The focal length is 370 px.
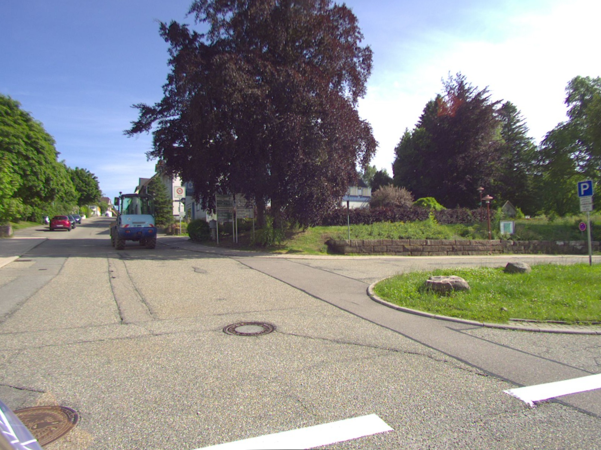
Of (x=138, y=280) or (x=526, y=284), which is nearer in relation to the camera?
(x=526, y=284)

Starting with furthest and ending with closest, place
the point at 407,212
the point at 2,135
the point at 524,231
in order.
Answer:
the point at 407,212, the point at 2,135, the point at 524,231

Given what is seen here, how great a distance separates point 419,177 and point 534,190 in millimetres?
30856

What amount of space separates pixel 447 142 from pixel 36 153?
190 feet

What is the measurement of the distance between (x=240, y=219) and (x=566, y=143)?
56.0 meters

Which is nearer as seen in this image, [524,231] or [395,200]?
[524,231]

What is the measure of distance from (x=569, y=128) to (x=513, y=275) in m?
64.5

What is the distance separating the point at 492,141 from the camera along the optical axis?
6386 centimetres

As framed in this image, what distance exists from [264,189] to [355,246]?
5968 mm

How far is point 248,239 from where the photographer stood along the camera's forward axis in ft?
67.5

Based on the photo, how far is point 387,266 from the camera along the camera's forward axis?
12.0 meters

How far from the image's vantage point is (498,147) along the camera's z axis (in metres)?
59.5

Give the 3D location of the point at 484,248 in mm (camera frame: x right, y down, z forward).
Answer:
(10949, 1341, 22428)

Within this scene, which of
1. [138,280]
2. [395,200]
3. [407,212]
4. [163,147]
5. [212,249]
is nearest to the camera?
[138,280]

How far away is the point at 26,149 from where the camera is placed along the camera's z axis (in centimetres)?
3038

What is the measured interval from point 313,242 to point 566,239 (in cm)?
1882

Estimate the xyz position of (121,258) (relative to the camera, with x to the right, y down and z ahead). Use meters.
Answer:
(-6.42, 1.18, 13.32)

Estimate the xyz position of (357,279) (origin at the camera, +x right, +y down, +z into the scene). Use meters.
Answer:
(1.46, 1.36, 9.68)

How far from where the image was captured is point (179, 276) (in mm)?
9853

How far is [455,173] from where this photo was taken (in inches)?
2318

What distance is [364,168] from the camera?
2183 cm

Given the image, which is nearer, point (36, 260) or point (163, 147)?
point (36, 260)

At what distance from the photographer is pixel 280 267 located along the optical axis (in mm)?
11951
